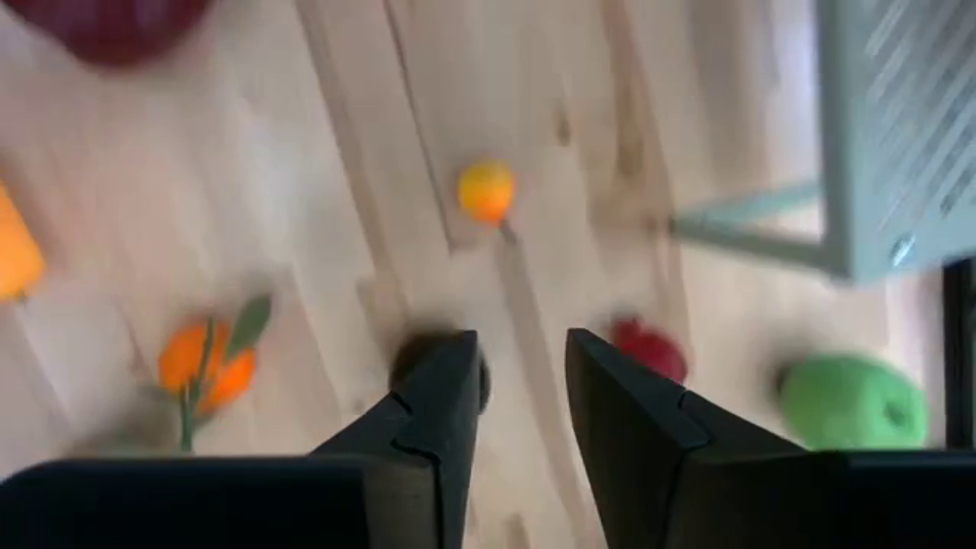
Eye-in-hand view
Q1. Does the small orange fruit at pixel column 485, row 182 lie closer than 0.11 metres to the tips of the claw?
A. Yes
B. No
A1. B

